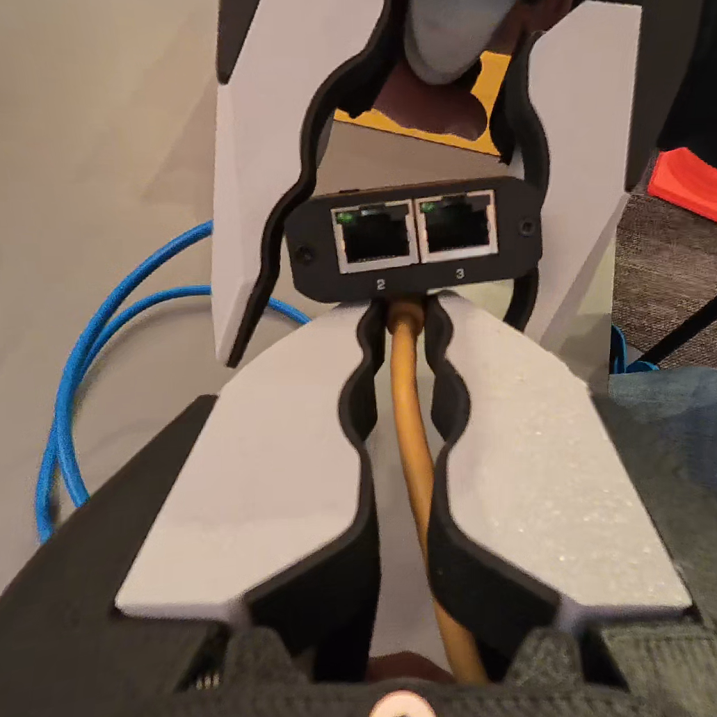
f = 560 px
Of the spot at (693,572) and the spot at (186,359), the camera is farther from the spot at (186,359).
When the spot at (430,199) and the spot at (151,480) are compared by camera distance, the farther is the spot at (430,199).
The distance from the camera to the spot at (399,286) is 11.5 centimetres.
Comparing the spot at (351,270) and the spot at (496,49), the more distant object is the spot at (496,49).
